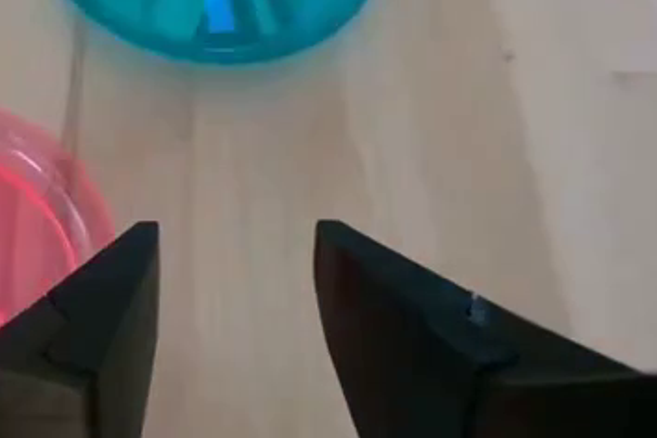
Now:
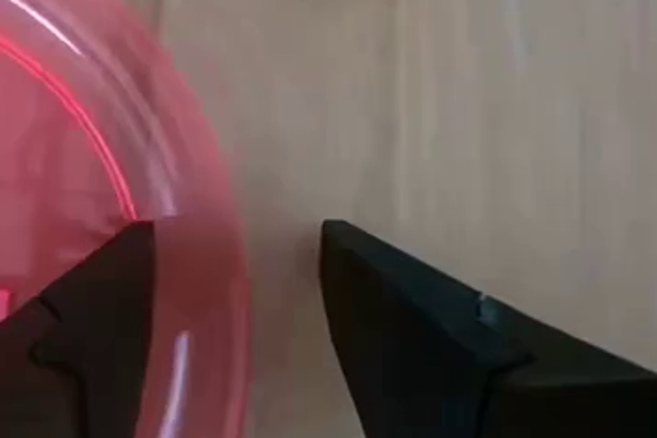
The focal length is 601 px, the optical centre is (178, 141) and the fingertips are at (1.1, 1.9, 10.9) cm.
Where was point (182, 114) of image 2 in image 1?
[91, 201]
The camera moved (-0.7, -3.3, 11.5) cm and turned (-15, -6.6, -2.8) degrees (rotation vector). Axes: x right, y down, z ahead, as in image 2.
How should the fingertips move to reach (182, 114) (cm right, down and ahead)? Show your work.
Match in image 1: (91, 201)
Lens distortion: small
Without the rotation = (91, 201) rotated by (15, 6.6, 2.8) degrees = (162, 40)
Disparity in y = 40 - 114 = -74 px
Pixels from centre = 40 - 141 = -101 px
Depth = (focal length * move down - pixels from centre * move ahead) / disparity = (601 * (-3.3) - (-101) * 11.5) / (-74) = (-1983.3 - (-1161.5)) / (-74) = -821.8 / (-74) = 11.1 cm
Right of the camera = (x - centre x) * depth / focal length = (182 - 178) * 11.1 / 601 = 0.1 cm
Down from the camera = (y - centre y) * depth / focal length = (114 - 141) * 11.1 / 601 = -0.5 cm
Offset = (right, down, depth) - fingertips = (0.1, -0.5, 11.1) - (1.1, 1.9, 10.9) = (-1.0, -2.4, 0.2) cm
Between the fingers? no
